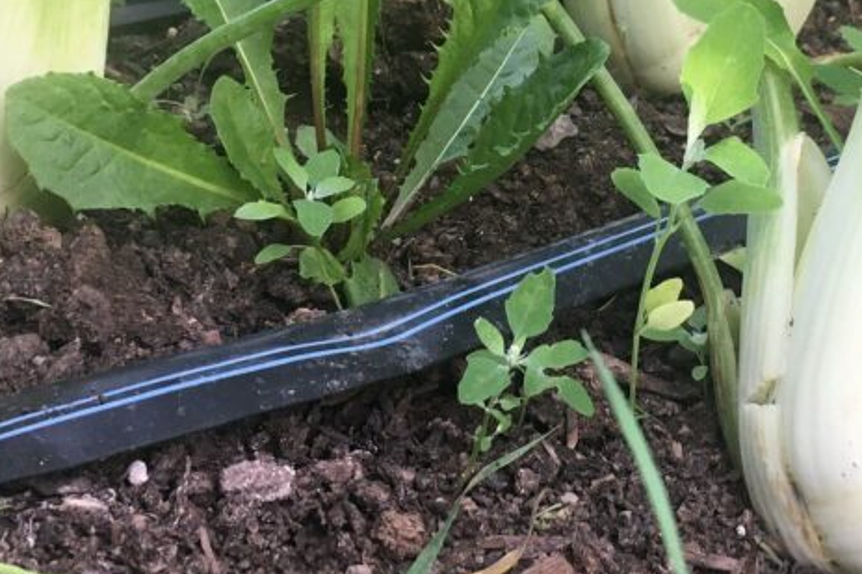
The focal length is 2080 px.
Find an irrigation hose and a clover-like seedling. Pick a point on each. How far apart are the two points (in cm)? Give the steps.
Irrigation hose: at (125, 415), depth ≈ 54.1 cm
Clover-like seedling: at (521, 363), depth ≈ 54.7 cm
Offset in the image plane ≈ 10.4 cm
Depth offset = 54.7 - 54.1 = 0.6 cm
Distance = √(offset in the image plane² + depth offset²) = √(10.4² + 0.6²) = 10.4 cm
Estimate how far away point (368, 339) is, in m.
0.57
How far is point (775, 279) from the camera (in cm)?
54.6
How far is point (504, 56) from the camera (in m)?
0.64
